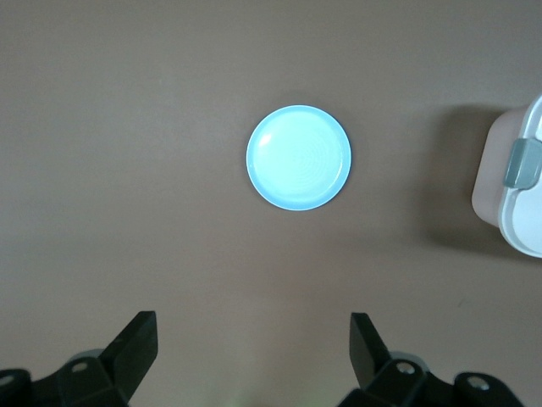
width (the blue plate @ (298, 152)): 18.5 centimetres
